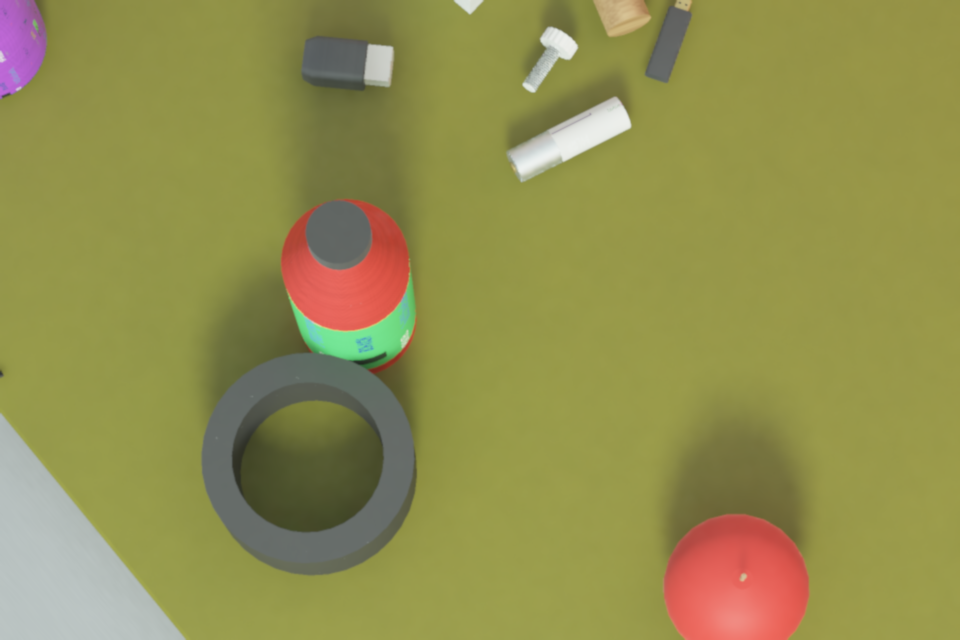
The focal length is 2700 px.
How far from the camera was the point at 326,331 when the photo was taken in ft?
4.28

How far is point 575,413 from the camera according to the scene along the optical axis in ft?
4.58

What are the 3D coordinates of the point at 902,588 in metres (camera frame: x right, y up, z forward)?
(0.216, -0.137, 1.376)

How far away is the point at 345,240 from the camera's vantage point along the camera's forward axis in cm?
123.2

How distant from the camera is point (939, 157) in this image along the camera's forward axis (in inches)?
56.17

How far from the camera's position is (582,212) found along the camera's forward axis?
55.96 inches

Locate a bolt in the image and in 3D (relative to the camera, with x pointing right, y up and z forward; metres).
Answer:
(551,54), at (0.038, 0.141, 1.427)

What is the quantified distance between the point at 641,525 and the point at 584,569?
37 mm

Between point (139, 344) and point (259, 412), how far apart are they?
0.08 m

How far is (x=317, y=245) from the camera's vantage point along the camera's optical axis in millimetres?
1232

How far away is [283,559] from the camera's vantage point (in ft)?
4.38

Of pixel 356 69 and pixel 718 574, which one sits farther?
pixel 356 69

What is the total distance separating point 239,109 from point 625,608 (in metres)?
0.33

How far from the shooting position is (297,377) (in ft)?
4.44

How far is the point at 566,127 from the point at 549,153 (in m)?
0.02

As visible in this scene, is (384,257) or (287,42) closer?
(384,257)

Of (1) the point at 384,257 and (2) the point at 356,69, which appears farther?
(2) the point at 356,69

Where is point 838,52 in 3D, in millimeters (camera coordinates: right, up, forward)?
(191, 143, 1440)
